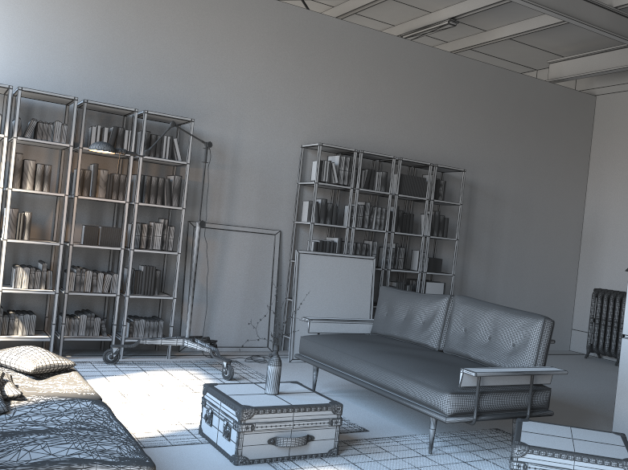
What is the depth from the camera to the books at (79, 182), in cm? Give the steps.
Opposite edges: (79, 169), (77, 195)
Actual size across the line of sight: about 23.5 cm
Size in pixels = sqrt((79 - 77)^2 + (195 - 169)^2) = 26 px
Focal length: about 710 px
Distance from the camera = focal length * actual size / size in pixels = 710 * 23.5 / 26 = 641.7 cm
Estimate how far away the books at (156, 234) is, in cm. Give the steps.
Opposite edges: (160, 219), (158, 250)
Actual size across the line of sight: about 28.7 cm
Size in pixels = sqrt((160 - 158)^2 + (250 - 219)^2) = 31 px
Distance from the camera = focal length * actual size / size in pixels = 710 * 28.7 / 31 = 657.3 cm
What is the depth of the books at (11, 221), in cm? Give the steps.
Opposite edges: (11, 208), (9, 239)
Actual size across the line of sight: about 26.0 cm
Size in pixels = sqrt((11 - 9)^2 + (239 - 208)^2) = 31 px
Distance from the camera = focal length * actual size / size in pixels = 710 * 26.0 / 31 = 595.5 cm
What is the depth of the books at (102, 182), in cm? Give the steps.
Opposite edges: (103, 169), (100, 198)
Actual size across the line of sight: about 26.2 cm
Size in pixels = sqrt((103 - 100)^2 + (198 - 169)^2) = 29 px
Distance from the camera = focal length * actual size / size in pixels = 710 * 26.2 / 29 = 641.4 cm
